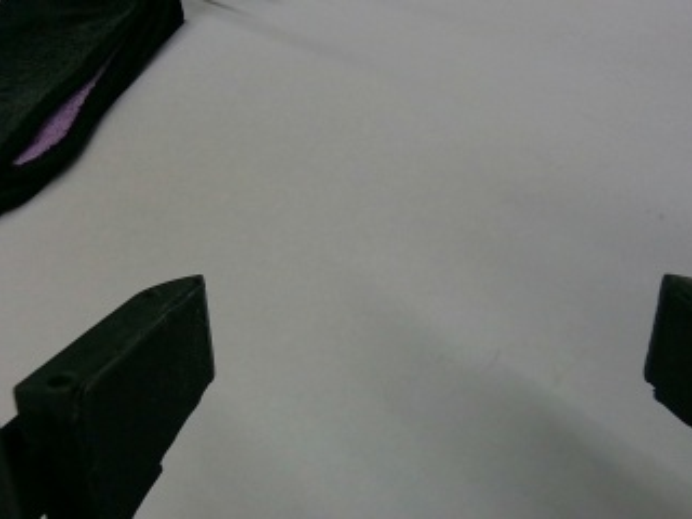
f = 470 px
What's the camera depth reading for pixel (113, 368)? 6.4 cm.
Tell me the distance from the viewpoint to pixel (193, 143). 24.7 cm.
Give me the direct distance from pixel (440, 329) to pixel (362, 336). 2.6 cm.
